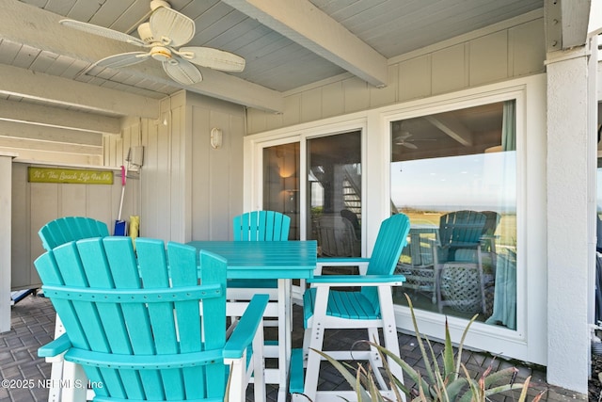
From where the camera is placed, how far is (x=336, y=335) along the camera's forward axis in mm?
2783

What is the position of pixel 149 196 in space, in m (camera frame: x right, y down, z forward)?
(-2.14, -0.07, 4.40)

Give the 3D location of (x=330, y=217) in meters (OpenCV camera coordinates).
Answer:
(0.34, 0.19, 3.54)

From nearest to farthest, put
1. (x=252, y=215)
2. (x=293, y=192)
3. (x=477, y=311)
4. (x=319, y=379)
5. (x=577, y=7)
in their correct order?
(x=577, y=7) < (x=319, y=379) < (x=477, y=311) < (x=252, y=215) < (x=293, y=192)

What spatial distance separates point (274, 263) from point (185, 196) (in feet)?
8.09

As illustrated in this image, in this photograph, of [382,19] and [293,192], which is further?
[293,192]

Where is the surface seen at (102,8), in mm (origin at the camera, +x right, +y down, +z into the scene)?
(-1415, -1372, 2225)

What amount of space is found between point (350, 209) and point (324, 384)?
175 cm

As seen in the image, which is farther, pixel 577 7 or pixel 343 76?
pixel 343 76

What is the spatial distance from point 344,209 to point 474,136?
4.60 feet

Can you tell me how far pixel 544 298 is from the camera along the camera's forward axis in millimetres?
2201

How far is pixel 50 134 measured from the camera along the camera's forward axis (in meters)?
5.61

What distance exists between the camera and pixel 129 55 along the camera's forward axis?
2152 millimetres

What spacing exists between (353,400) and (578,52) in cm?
254

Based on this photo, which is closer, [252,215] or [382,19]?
[382,19]

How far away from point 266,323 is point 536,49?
288cm

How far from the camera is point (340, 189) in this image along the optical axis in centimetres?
343

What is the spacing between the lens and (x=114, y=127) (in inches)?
207

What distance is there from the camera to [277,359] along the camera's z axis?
7.84ft

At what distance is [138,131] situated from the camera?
4.76 m

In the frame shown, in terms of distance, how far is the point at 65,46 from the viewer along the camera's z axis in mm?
2336

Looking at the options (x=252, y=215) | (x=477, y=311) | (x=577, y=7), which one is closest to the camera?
(x=577, y=7)

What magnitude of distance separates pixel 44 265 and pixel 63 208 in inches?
151
